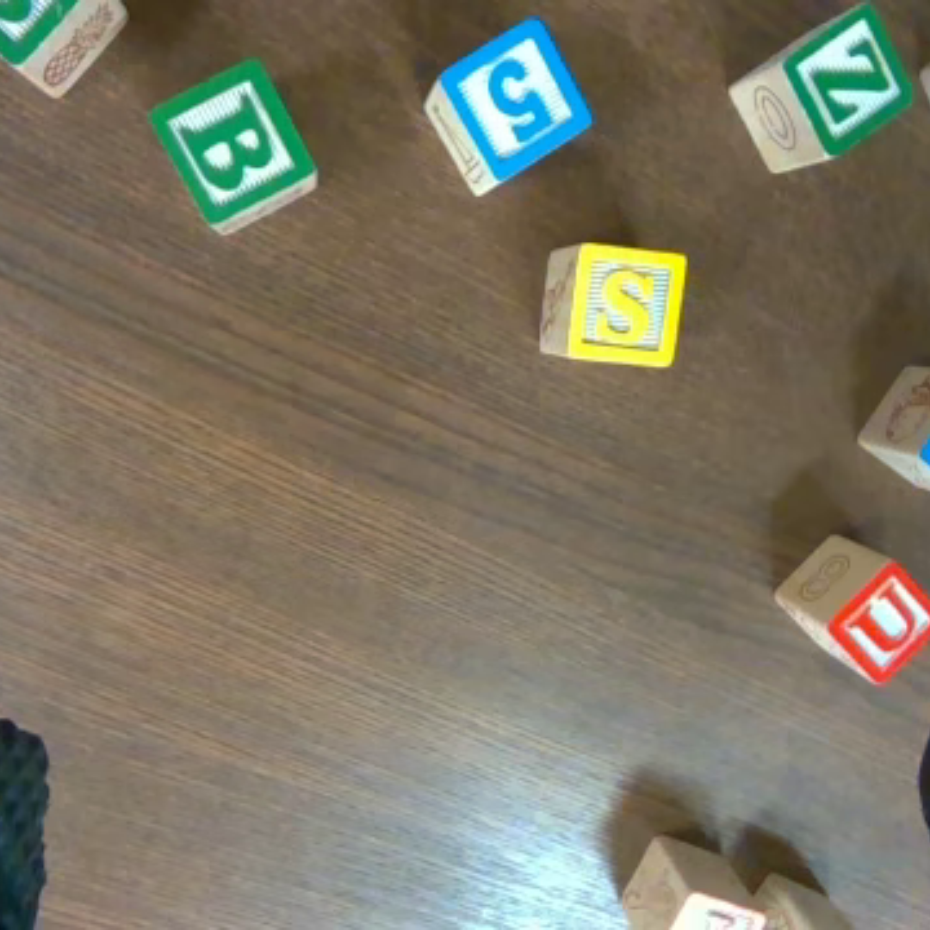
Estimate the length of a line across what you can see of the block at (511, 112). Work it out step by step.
Physical size ≈ 3.1 cm
Edges: (473, 52), (540, 159)
Size in the image = sqrt((540 - 473)^2 + (159 - 52)^2) = 126 px
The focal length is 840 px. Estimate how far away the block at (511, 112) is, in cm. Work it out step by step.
Distance = focal length * physical size / size in the image = 840 * 3.1 / 126 = 20.7 cm
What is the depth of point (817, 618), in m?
0.26
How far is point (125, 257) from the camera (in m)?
0.23
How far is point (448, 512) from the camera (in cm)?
26.0
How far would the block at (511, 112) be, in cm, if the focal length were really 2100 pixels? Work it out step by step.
Distance = focal length * physical size / size in the image = 2100 * 3.1 / 126 = 51.7 cm
